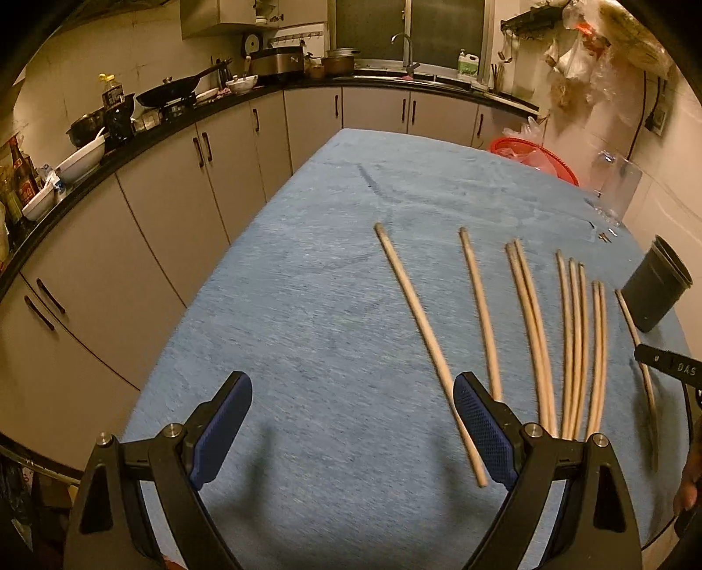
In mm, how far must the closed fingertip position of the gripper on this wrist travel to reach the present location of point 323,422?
41

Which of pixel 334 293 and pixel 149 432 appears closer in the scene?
pixel 149 432

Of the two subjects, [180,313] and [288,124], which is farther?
[288,124]

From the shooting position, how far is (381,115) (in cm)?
121.1

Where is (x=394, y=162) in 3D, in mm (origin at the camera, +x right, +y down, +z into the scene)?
(69, -218, 380)

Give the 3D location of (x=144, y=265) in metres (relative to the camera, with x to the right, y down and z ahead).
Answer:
(-0.678, -0.119, 0.688)

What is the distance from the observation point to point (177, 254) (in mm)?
848

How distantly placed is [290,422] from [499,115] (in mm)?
1582

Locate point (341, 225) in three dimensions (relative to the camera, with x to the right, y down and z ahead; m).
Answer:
(-0.009, -0.077, 0.264)

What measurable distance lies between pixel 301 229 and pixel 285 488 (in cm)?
22.3

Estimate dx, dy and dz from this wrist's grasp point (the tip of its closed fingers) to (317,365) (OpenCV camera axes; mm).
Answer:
(-21, 6, 37)

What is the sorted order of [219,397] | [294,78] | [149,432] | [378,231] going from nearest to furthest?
[219,397], [149,432], [378,231], [294,78]

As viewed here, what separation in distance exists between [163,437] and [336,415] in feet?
0.335

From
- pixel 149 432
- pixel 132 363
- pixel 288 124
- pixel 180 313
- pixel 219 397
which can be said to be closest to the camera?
pixel 219 397

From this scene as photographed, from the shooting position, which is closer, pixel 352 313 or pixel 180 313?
pixel 352 313

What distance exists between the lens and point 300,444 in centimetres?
13.5

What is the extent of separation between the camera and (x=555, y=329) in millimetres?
187

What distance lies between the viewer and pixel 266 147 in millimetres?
1245

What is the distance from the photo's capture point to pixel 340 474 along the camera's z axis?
124 mm

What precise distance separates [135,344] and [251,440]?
0.882m

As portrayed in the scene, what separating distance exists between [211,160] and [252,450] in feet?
3.652

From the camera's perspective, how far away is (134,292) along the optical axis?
66.8 cm

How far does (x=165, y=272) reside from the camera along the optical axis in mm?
800

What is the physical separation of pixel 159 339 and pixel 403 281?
0.985 meters

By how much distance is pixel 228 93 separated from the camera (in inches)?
36.32

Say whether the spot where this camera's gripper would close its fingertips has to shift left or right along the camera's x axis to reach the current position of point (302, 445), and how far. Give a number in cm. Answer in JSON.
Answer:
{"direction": "left", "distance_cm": 2.7}

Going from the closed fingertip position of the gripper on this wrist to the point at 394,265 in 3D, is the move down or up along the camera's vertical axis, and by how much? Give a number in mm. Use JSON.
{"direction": "up", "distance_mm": 65}
